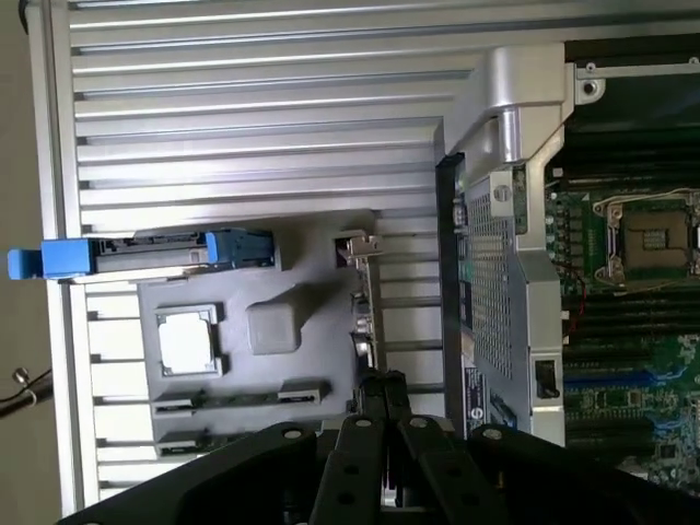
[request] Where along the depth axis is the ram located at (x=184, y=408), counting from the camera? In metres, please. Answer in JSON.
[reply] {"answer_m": 0.362}
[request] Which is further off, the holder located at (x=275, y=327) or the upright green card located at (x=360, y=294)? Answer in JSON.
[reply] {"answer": "upright green card"}
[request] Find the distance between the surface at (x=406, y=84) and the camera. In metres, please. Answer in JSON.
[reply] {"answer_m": 0.377}
